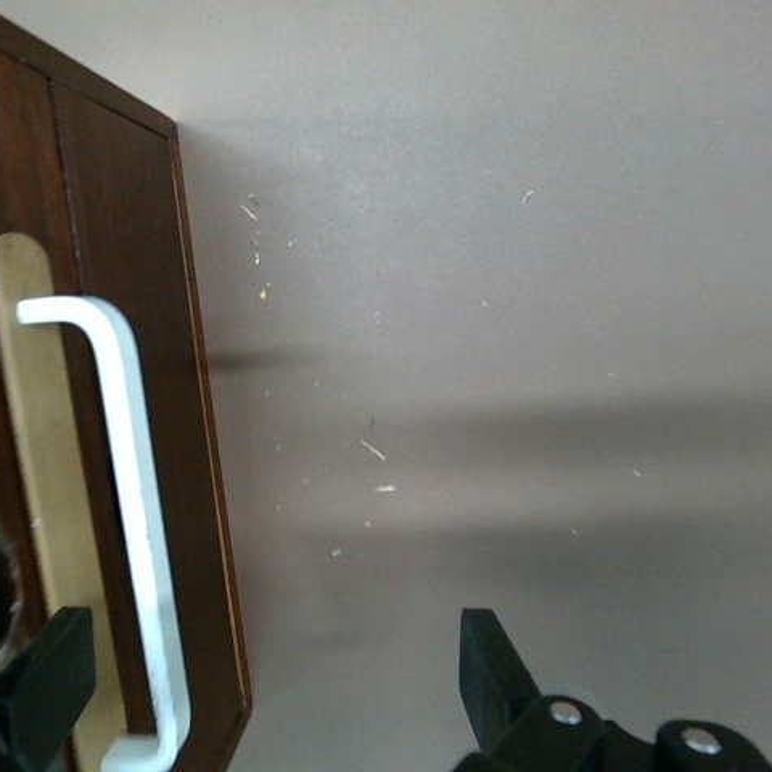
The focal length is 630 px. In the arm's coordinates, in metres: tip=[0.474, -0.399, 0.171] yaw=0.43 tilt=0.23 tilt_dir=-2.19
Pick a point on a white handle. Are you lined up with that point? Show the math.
White handle: pixel (103, 322)
Where the gripper would land: (364, 440)
Error right in the picture ~ -0.059 m
Error up in the picture ~ 0.079 m
Picture right, in the arm's axes = (cos(yaw), sin(yaw)) = (cos(0.43), sin(0.43)) = (0.909, 0.417)
Picture up, in the arm's axes = (-sin(yaw), cos(yaw)) = (-0.417, 0.909)
Move = error right * picture right + error up * picture up = -0.059 * (0.909, 0.417) + 0.079 * (-0.417, 0.909) = (-0.087, 0.047) m
Target = tip + move = (0.474, -0.399) + (-0.087, 0.047) = (0.387, -0.352) m
Distance to move = sqrt((-0.087)**2 + 0.047**2) = 0.099 m
Lined up (within 0.02 m)? 0.099 >= 0.02, so no
